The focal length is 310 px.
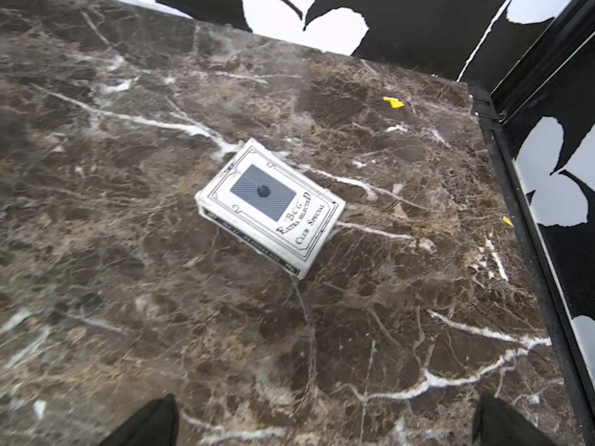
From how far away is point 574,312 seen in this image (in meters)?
0.301

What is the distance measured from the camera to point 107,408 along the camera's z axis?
0.566ft

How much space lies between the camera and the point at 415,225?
0.871ft

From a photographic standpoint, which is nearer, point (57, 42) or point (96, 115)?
point (96, 115)

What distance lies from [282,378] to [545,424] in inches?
7.90

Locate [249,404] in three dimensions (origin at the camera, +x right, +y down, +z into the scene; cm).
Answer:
(-2.8, 10.2, 18.5)

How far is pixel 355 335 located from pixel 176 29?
307 mm

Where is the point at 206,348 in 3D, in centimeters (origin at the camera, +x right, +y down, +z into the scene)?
(-5.6, 7.3, 19.4)

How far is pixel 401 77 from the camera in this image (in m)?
0.353

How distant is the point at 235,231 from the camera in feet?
0.733

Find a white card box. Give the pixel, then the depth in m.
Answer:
[270,207], 0.223 m

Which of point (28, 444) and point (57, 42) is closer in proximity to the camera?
point (28, 444)

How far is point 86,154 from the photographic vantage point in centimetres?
23.6

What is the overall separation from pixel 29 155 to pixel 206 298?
0.504 feet

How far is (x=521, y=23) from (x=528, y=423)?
426 mm

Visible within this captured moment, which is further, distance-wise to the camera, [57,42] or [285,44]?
[285,44]

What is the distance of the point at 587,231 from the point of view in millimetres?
300

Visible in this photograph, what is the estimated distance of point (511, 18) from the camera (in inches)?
13.24
